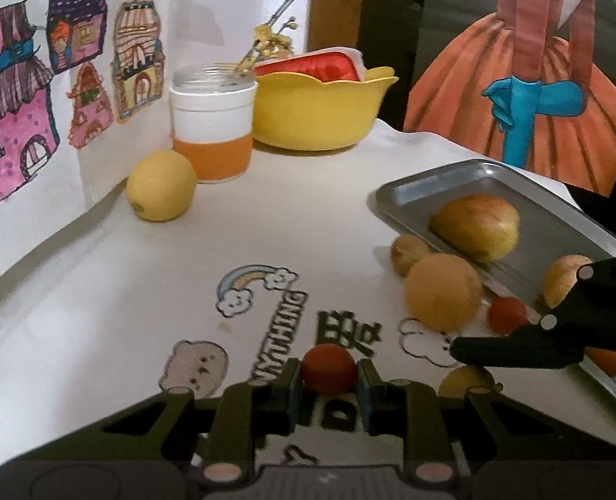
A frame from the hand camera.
Estimate the real-world distance between the table at (179, 283) and the small red fruit at (327, 368).

Approx. 0.118 m

What is the true 3D distance from the point at (129, 344) to the point at (569, 237)?

Approx. 0.382 m

From the camera, how far is the point at (406, 370)?

Approx. 0.175 m

please estimate depth for the table at (179, 283)

Approx. 0.218 m

I want the depth gap: how far behind the small red fruit at (327, 368) is the point at (281, 62)?

Approx. 0.249 m

If I'm looking through this camera, how far away is the point at (569, 237)?

Approx. 0.291 m

Is the point at (423, 380) nearer than 0.24 m to the camera or not?

Yes

